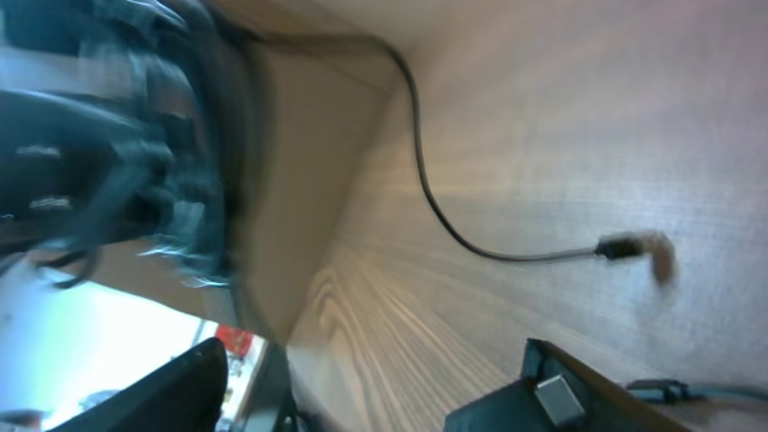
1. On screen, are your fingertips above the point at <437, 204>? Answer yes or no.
no
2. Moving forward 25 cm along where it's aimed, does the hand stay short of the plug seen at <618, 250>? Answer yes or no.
no
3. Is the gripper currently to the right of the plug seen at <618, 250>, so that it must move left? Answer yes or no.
no
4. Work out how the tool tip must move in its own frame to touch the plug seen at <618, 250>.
right 13.4 cm; down 3.8 cm; forward 12.0 cm
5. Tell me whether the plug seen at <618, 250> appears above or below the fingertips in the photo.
above
